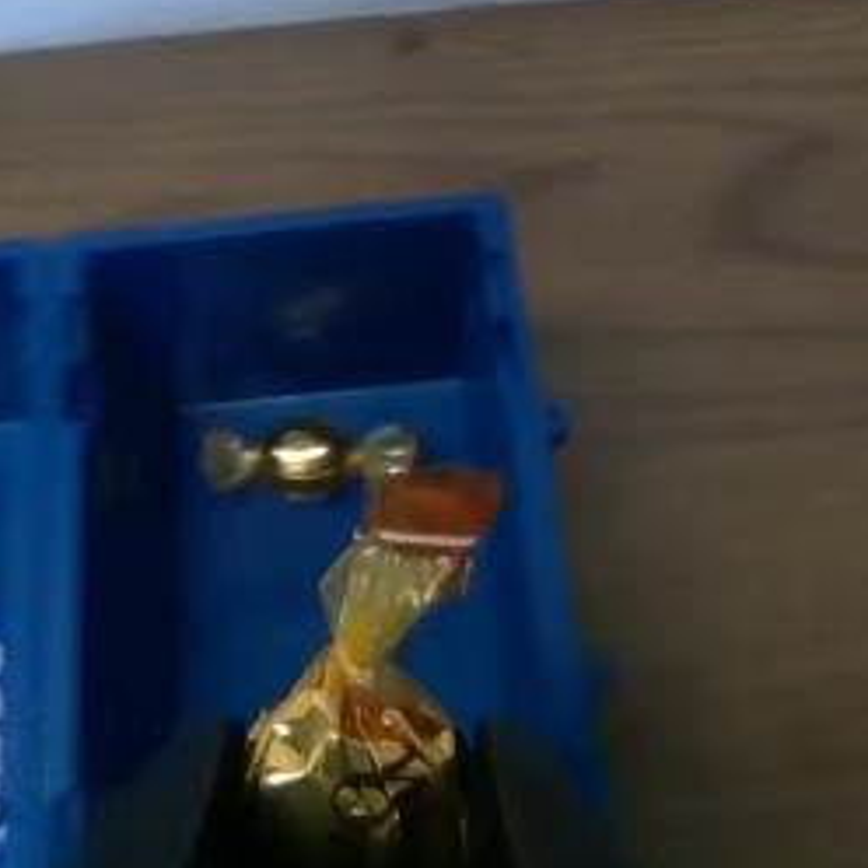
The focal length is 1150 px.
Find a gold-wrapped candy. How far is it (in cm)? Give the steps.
Location: (358, 799)
Edges: (261, 718), (453, 732)
Apparent size = sqrt((453 - 261)^2 + (732 - 718)^2) = 193 px
Physical size: about 1.5 cm
Distance = focal length * physical size / apparent size = 1150 * 1.5 / 193 = 8.9 cm
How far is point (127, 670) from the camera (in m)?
0.23
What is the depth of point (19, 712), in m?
0.20
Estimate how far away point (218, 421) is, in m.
0.31
